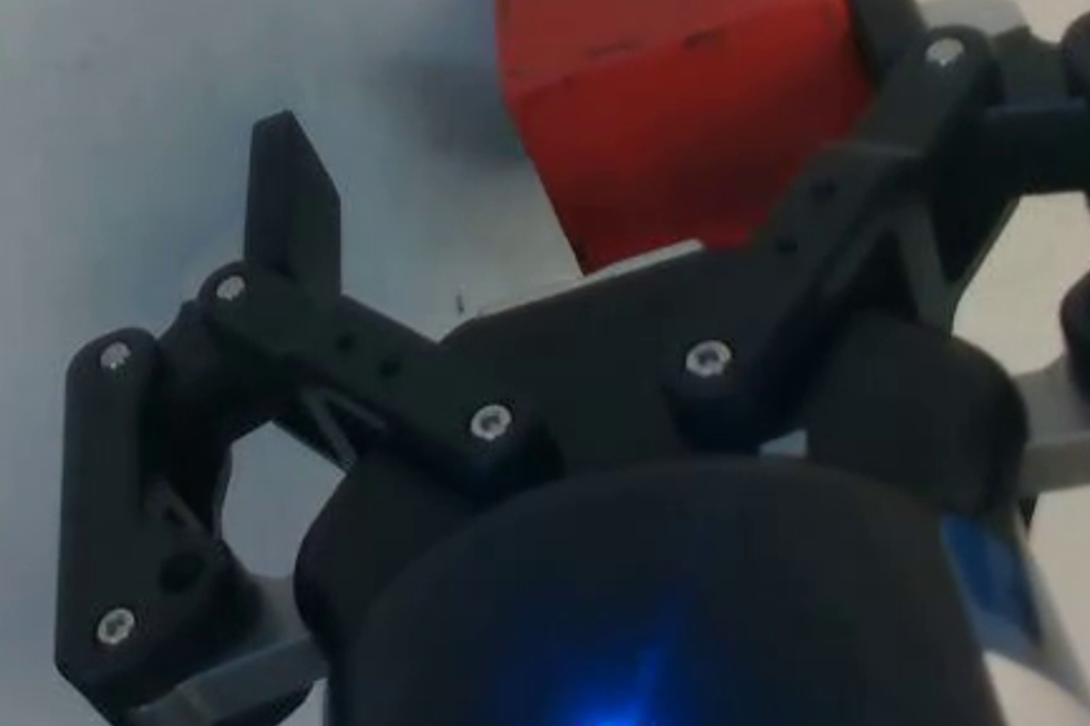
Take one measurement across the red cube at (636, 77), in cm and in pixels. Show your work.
Physical size ≈ 4.8 cm
Edges: (512, 124), (845, 0)
Size in the image = sqrt((845 - 512)^2 + (124 - 0)^2) = 355 px
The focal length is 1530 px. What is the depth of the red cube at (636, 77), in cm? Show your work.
Depth = focal length * physical size / size in the image = 1530 * 4.8 / 355 = 20.7 cm
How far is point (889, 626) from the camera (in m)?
0.108
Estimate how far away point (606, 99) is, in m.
0.215
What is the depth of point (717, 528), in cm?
11.7
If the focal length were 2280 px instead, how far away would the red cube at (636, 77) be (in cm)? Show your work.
Depth = focal length * physical size / size in the image = 2280 * 4.8 / 355 = 30.8 cm
